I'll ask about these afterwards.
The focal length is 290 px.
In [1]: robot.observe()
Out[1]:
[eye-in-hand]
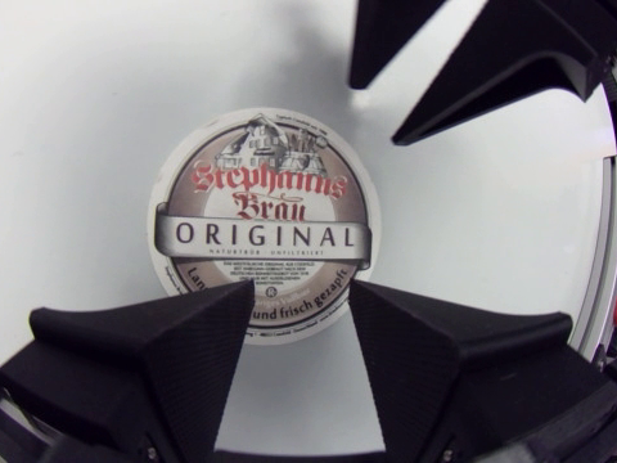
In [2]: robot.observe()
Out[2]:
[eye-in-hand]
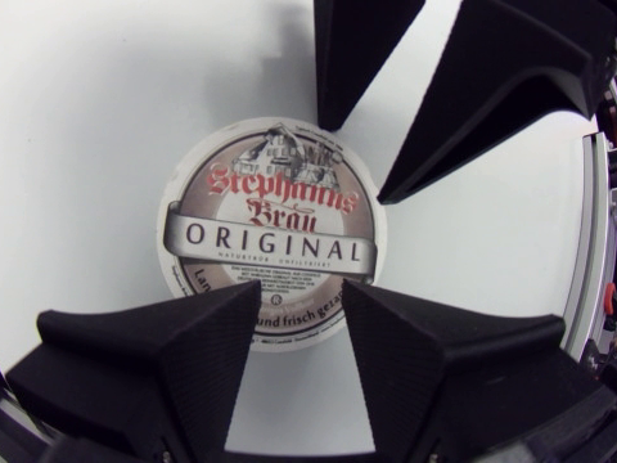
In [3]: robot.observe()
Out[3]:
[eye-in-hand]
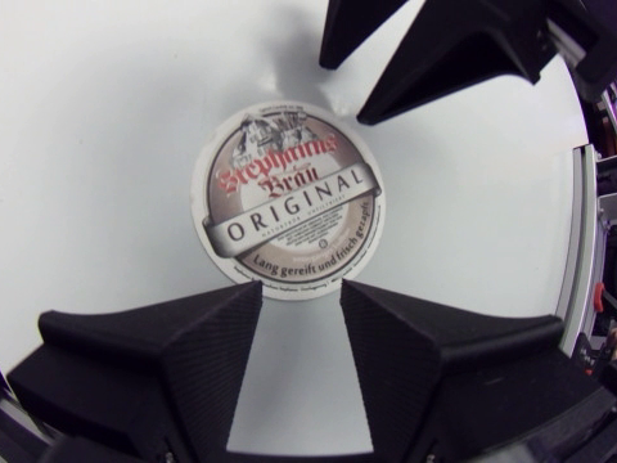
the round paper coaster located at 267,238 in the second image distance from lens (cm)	12
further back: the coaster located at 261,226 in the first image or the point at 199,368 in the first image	coaster located at 261,226 in the first image
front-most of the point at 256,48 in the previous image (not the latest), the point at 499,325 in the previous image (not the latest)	point at 499,325 in the previous image (not the latest)
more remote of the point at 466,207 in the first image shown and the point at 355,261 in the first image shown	point at 466,207 in the first image shown
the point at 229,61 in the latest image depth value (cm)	13
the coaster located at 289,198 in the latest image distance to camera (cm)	14
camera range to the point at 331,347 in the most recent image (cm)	14
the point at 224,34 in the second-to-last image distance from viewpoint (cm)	11
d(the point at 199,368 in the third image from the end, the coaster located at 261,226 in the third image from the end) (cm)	6
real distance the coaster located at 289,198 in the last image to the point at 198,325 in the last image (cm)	10
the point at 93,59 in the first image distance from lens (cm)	9
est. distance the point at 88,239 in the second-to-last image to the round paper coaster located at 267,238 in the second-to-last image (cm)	8
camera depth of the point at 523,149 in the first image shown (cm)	17
